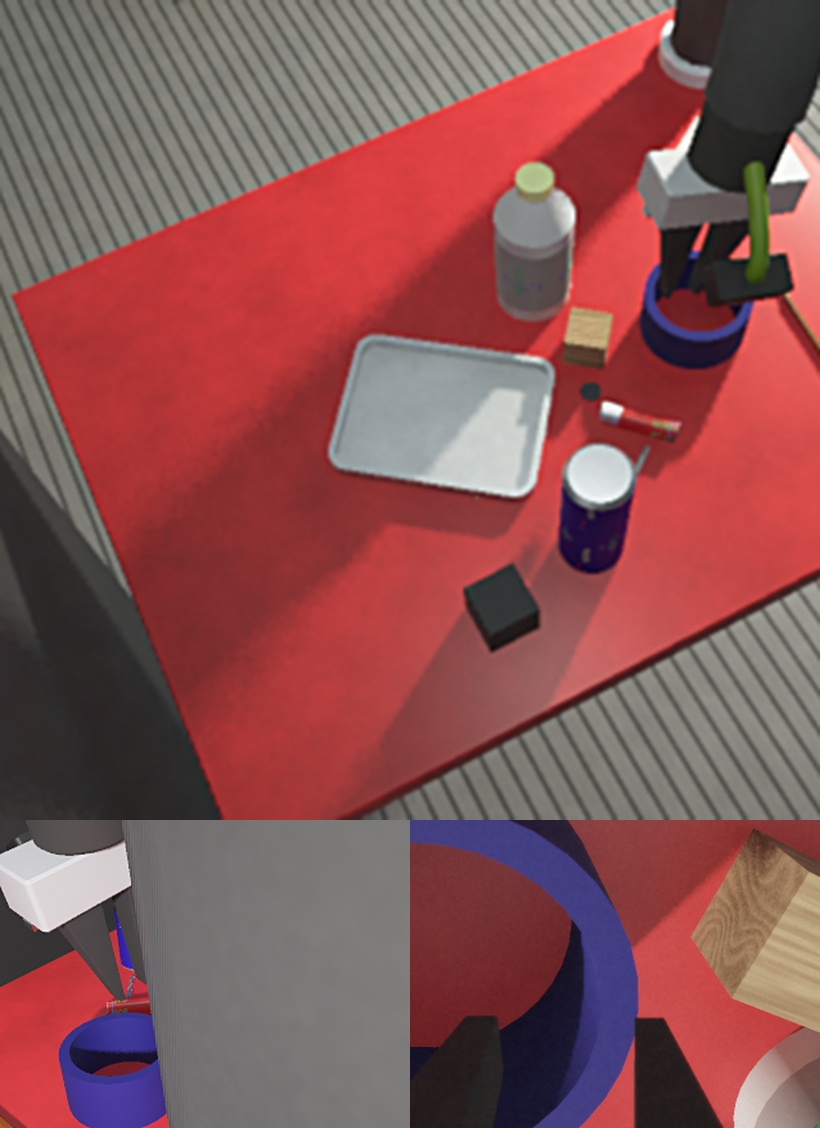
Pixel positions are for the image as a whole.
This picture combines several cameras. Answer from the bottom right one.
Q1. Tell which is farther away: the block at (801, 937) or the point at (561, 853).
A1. That's the block at (801, 937).

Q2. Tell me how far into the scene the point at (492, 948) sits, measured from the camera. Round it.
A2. 20 cm from the camera.

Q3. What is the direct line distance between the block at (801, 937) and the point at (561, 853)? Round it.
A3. Close to 7 cm.

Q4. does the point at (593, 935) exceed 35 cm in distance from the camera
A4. No.

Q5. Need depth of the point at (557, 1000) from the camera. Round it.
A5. Around 19 cm.

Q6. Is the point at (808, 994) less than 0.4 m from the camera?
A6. Yes.

